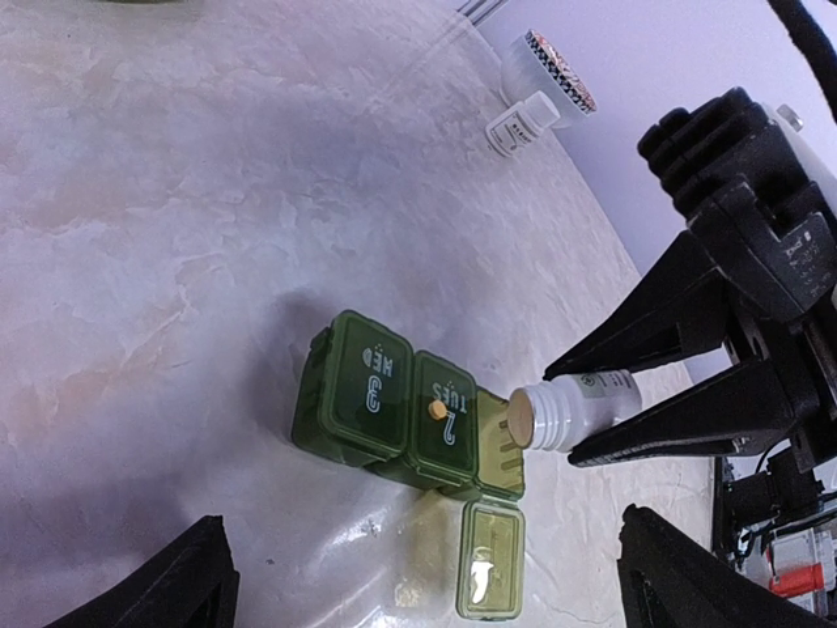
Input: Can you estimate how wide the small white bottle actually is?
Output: Approx. 2.4 centimeters.
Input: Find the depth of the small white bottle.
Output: Approx. 14.9 centimeters.
